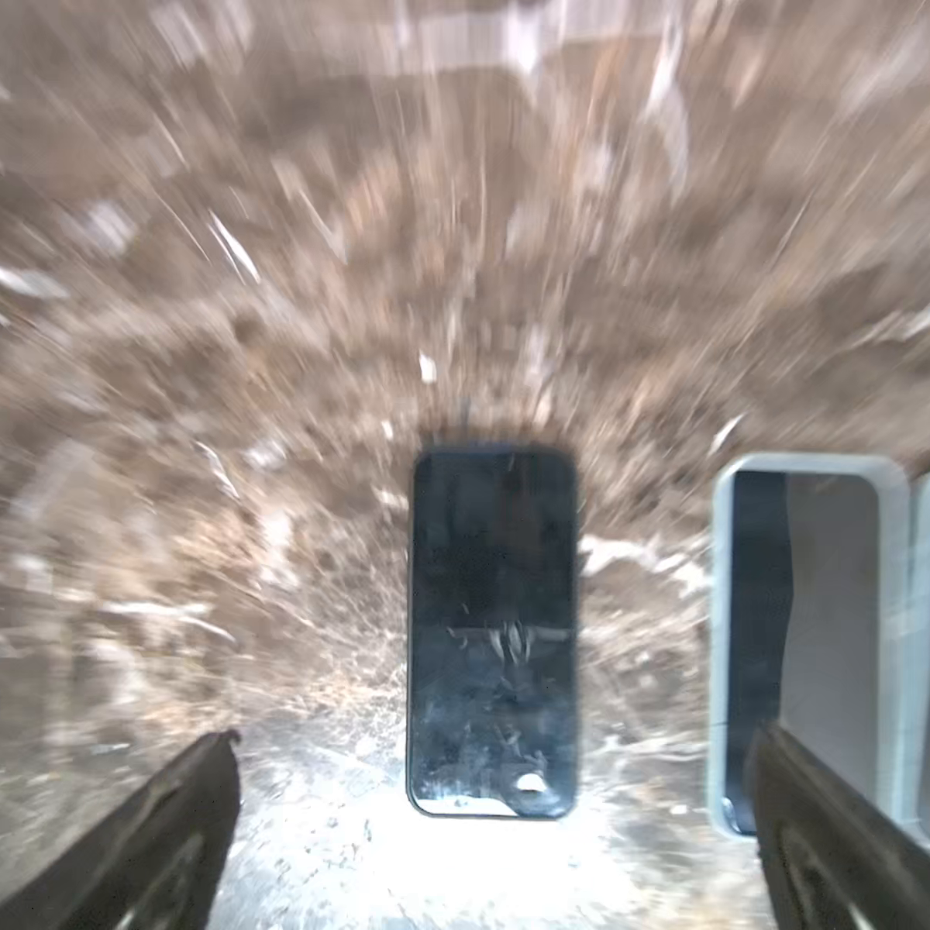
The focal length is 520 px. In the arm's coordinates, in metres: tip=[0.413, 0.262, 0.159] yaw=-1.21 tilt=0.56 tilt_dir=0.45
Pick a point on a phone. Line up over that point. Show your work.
Phone: pixel (491, 633)
Where the gripper would land: (505, 609)
Gap right in the image ≈ -0.006 m
Gap up in the image ≈ -0.010 m
Image right, in the arm's axes = (cos(yaw), sin(yaw)) = (cos(-1.21), sin(-1.21)) = (0.353, -0.936)
Image up, in the arm's axes = (-sin(yaw), cos(yaw)) = (0.936, 0.353)
Move = gap right × image right + gap up × image up = -0.006 × (0.353, -0.936) + (-0.010) × (0.936, 0.353) = (-0.011, 0.002) m
New position = tip + move = (0.413, 0.262) + (-0.011, 0.002) = (0.402, 0.264) m
Distance to move = √((-0.011)² + 0.002²) = 0.011 m
Lined up to begin with (within 0.02 m)? 0.011 < 0.02, so yes
